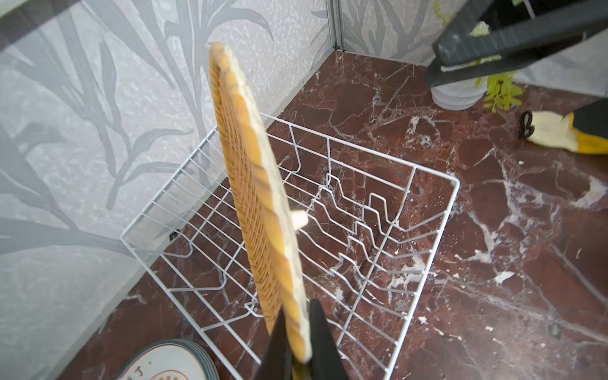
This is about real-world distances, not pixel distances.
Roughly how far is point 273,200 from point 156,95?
0.47 metres

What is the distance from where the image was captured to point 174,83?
1.366 ft

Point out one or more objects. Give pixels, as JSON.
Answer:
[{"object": "dish rack", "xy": [414, 167]}]

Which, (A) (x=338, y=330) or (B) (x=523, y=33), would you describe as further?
(A) (x=338, y=330)

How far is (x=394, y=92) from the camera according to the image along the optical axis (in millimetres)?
540

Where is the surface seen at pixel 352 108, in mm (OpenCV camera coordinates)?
(126, -193, 549)

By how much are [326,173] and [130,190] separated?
0.40 m

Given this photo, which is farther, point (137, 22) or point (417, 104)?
point (417, 104)

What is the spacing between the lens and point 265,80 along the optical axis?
584mm

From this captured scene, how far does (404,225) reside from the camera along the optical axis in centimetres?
38.3

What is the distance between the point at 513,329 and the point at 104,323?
0.71 metres

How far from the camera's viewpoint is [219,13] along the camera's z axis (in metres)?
0.43

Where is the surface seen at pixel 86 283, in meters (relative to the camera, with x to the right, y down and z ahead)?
(-0.433, 0.176, 0.427)

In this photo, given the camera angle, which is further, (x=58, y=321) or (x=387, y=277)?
(x=58, y=321)

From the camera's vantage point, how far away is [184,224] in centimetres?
52.5

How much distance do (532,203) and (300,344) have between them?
0.47 meters

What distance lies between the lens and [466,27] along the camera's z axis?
0.362 ft

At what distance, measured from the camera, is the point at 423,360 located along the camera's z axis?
293 millimetres
